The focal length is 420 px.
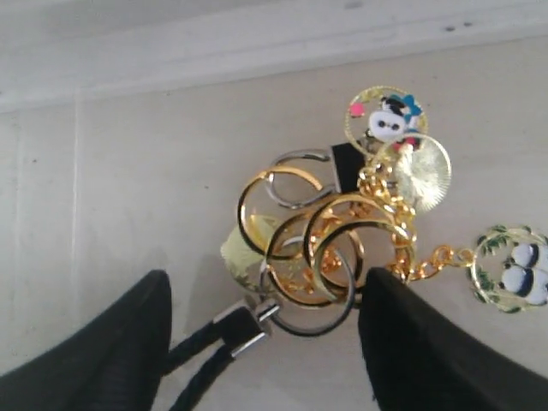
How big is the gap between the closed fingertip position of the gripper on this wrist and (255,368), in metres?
0.04

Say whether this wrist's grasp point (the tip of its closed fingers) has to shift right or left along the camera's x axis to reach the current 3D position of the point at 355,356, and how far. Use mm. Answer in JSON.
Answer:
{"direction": "right", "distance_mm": 28}

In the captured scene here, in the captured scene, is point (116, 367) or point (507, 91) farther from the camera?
point (507, 91)

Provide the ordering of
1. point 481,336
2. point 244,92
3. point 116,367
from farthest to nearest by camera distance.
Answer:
point 244,92, point 481,336, point 116,367

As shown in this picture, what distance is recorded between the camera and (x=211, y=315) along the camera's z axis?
152mm

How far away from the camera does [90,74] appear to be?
16.4 cm

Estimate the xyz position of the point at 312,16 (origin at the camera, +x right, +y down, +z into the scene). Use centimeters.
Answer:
(1.4, -5.8, 14.5)

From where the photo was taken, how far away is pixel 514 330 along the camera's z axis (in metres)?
0.13

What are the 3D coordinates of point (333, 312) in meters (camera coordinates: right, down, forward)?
(0.020, 0.041, 0.140)

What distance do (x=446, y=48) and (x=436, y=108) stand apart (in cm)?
2.0

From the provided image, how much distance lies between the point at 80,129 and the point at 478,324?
15.9cm

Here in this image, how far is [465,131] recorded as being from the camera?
0.14 meters

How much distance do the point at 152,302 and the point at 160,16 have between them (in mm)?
112

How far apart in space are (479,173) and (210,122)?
0.308 feet

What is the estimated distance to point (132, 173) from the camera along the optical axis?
16.3cm

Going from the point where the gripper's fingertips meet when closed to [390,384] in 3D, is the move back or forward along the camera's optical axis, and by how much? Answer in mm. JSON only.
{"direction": "back", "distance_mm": 20}

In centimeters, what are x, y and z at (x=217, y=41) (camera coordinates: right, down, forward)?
(-2.0, -5.3, 15.5)

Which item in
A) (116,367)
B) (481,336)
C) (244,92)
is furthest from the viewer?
(244,92)

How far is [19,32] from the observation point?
173 mm

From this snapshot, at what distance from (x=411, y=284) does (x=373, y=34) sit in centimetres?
8.3

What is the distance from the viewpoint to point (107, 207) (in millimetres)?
164

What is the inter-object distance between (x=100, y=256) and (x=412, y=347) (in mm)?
122

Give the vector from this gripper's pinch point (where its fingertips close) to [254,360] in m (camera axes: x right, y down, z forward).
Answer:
(-0.006, 0.028, 0.027)

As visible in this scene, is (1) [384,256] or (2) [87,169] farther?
(2) [87,169]

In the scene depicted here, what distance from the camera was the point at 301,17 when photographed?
146mm

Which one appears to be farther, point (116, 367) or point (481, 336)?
point (481, 336)

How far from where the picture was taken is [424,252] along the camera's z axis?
13.7cm
